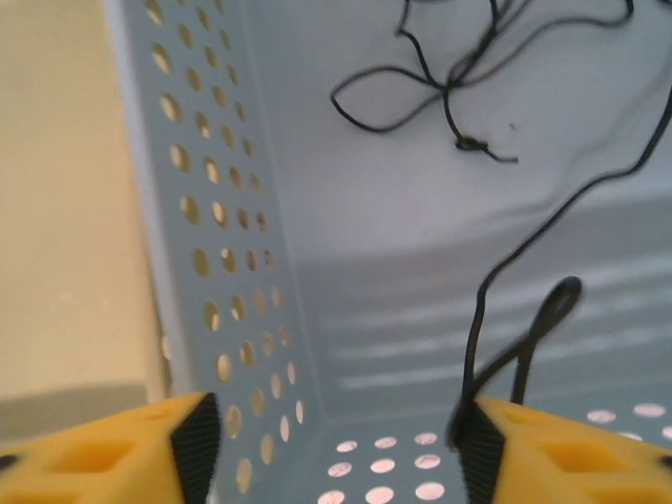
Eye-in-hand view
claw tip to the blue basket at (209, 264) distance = 5.7 centimetres
